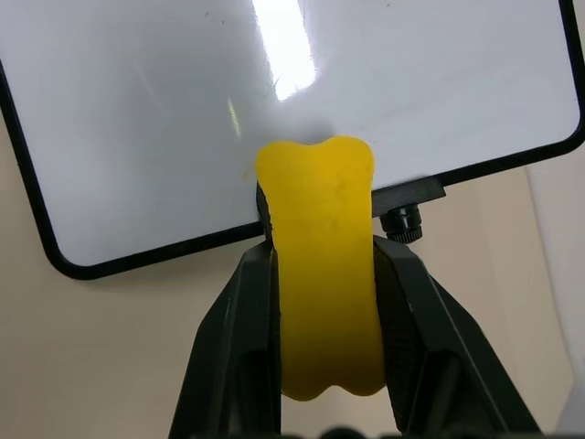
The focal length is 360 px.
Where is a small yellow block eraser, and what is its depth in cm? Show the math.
Pixel: (315, 187)
Endpoints: (313, 146), (332, 385)
Size in pixels = √((332 - 313)² + (385 - 146)²) = 240 px
Actual size ≈ 5.7 cm
Depth = focal length × actual size / size in pixels = 360 × 5.7 / 240 = 8.6 cm
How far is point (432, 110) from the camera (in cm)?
10.6
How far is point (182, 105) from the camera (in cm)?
10.2
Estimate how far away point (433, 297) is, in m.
0.069
